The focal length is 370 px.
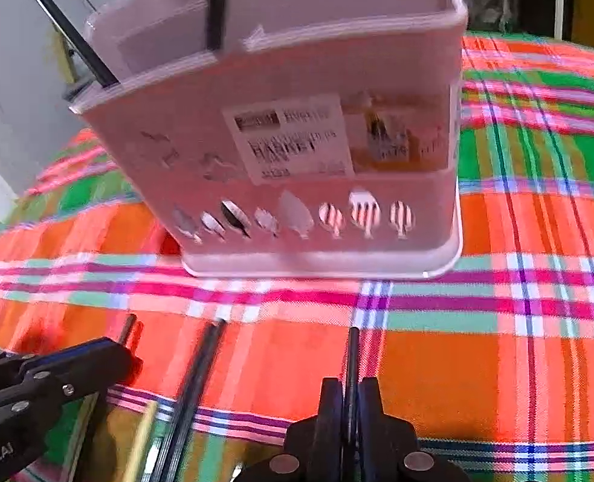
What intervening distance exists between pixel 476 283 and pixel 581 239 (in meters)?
0.061

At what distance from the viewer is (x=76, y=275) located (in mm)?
228

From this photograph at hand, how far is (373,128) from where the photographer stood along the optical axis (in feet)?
0.358

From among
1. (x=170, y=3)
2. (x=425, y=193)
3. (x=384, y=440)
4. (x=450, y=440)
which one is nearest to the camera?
(x=384, y=440)

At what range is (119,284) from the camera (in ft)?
0.677

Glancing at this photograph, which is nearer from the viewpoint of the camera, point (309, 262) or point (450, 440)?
point (450, 440)

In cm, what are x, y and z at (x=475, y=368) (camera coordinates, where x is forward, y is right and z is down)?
(11.8, 6.4, 4.5)

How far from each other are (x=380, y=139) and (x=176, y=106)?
0.068 m

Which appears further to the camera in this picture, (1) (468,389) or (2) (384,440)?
(1) (468,389)

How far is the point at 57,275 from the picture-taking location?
23.9 cm

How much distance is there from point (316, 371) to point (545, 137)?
0.618 ft

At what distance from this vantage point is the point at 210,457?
126 millimetres

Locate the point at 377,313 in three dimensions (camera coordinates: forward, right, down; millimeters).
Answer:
(147, 33, 29)

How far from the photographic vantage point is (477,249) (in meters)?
0.154

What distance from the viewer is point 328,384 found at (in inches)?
4.27

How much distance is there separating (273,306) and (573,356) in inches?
5.05

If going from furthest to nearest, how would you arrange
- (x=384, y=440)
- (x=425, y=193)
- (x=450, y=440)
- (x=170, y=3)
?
1. (x=170, y=3)
2. (x=425, y=193)
3. (x=450, y=440)
4. (x=384, y=440)

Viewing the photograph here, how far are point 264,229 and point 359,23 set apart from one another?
9.9cm

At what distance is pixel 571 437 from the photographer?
0.288ft

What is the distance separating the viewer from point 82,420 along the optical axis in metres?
0.153

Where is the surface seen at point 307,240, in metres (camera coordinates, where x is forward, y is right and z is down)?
(0.161, 0.004, 0.000)

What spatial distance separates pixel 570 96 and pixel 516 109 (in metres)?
0.056
